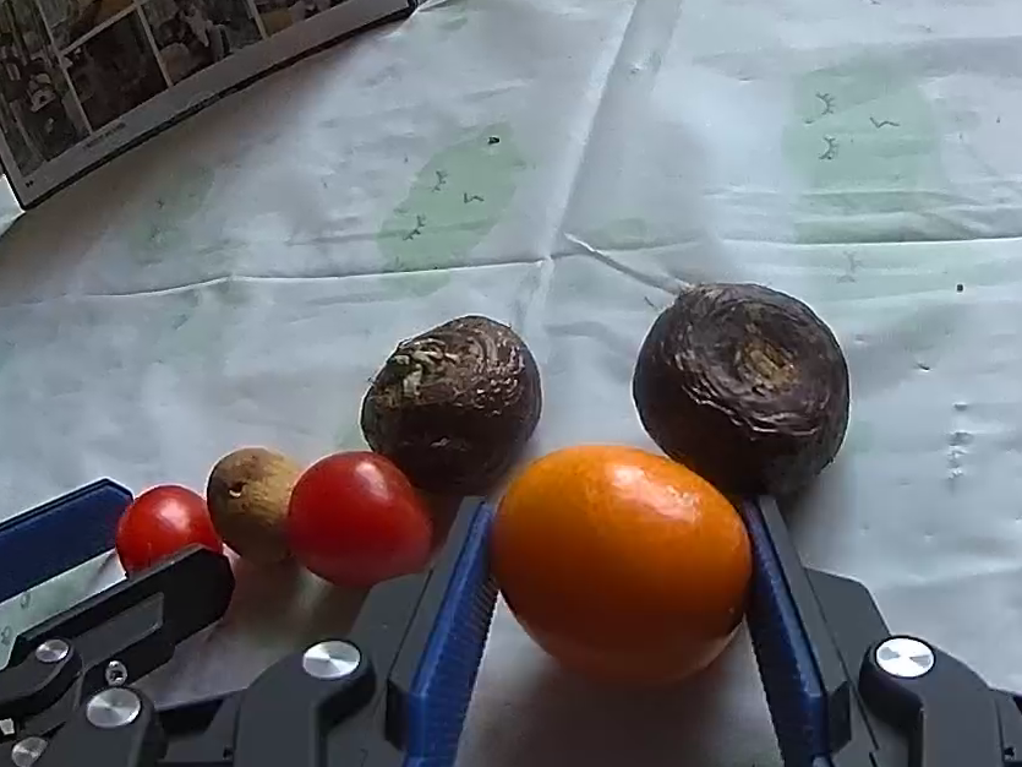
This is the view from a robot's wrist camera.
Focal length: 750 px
**is the orange at column 621, row 556 thinner than 8.7 centimetres across
Answer yes or no.**
yes

**What's the straight distance from the small brown fruit at column 246, row 496 over to the red tomato at column 355, row 523?**
3.2 centimetres

**how far away is the small brown fruit at column 246, row 496 from the camera in this shot**
14.2 centimetres

**depth check: the orange at column 621, row 556 vs the red tomato at column 355, row 523, which is farther**
the red tomato

